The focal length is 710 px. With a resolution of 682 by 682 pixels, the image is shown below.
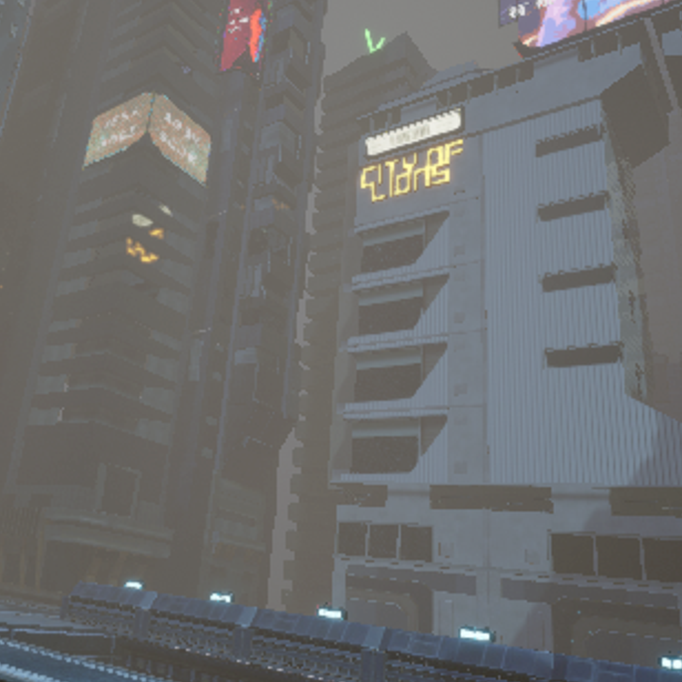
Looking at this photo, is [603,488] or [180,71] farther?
[180,71]

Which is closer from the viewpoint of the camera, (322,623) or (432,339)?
(322,623)

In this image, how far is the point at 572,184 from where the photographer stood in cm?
5900

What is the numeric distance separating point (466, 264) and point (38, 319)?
37.0 m

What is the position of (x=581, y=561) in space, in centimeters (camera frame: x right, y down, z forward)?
(1467, 1400, 5011)

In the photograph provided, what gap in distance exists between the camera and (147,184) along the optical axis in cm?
6057

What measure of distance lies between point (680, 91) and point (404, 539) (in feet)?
137

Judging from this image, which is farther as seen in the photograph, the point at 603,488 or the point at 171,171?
the point at 171,171

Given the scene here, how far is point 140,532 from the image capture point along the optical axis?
53311 millimetres

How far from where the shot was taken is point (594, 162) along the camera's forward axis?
2313 inches

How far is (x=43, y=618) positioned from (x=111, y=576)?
59.1 feet

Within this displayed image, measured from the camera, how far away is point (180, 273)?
6334 centimetres

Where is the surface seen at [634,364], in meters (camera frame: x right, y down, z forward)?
(20.28, 1.51, 56.60)

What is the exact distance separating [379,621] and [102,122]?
5090 cm

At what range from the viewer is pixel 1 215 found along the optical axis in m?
60.1

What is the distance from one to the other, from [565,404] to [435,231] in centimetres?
1891

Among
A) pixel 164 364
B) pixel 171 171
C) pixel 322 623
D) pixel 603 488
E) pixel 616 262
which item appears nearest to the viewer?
pixel 322 623

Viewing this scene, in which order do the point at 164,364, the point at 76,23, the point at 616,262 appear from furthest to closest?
the point at 76,23 > the point at 164,364 > the point at 616,262

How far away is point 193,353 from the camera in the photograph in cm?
6220

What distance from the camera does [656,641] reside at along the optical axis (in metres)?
46.8

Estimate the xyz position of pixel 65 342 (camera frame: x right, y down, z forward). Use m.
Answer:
(-23.81, 0.08, 57.61)

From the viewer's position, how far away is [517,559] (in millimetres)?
51687

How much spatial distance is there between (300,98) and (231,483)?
40.2 m
